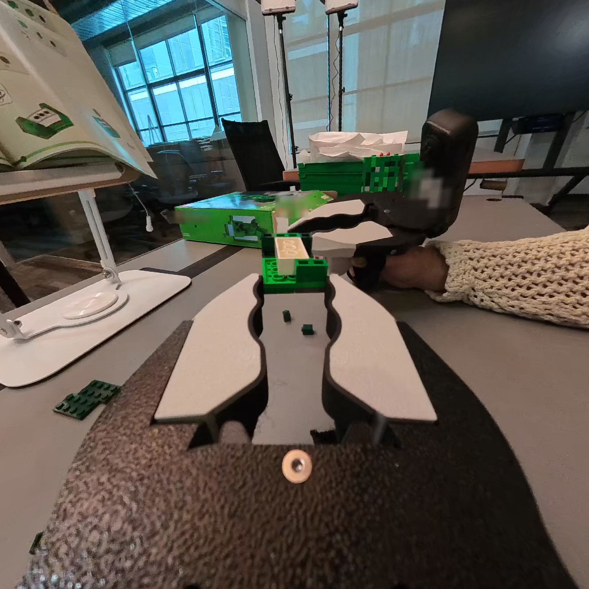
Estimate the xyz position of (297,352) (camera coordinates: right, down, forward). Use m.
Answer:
(0.003, 0.056, 0.236)

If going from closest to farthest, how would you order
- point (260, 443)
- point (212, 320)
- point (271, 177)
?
point (212, 320)
point (260, 443)
point (271, 177)

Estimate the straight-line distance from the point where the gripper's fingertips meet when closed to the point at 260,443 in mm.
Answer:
114

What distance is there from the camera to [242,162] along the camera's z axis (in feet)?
4.34

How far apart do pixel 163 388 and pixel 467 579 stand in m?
0.07

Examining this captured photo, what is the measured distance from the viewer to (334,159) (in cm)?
64.5

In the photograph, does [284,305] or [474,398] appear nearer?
[474,398]

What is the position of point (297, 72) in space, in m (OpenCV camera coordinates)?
(0.048, -3.339, 3.712)

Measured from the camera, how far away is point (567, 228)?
2272 mm

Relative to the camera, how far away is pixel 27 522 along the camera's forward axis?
0.14 m

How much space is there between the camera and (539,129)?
2011mm

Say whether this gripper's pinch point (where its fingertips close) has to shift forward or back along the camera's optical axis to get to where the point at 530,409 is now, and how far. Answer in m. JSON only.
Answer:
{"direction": "forward", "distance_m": 0.027}

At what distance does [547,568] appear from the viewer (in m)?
0.04

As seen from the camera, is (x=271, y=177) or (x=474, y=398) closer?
(x=474, y=398)

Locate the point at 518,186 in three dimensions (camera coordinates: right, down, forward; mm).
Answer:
(2739, -1322, 3021)

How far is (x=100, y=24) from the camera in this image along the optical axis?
3.71 m

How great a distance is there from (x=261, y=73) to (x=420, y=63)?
7.037ft

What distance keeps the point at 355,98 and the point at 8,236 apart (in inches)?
182.41

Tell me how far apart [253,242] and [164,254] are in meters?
0.19

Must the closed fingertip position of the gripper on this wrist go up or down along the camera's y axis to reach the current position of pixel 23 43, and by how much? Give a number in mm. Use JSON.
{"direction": "up", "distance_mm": 245}

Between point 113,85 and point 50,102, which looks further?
point 113,85

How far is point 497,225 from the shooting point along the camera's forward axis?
50.0cm

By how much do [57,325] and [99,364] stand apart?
0.357 ft

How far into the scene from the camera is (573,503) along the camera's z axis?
12.6cm

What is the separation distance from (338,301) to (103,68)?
6828 millimetres

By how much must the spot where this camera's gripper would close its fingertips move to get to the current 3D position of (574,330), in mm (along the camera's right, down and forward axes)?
(261, 43, 87)

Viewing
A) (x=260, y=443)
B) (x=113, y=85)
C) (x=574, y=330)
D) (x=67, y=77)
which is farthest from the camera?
(x=113, y=85)
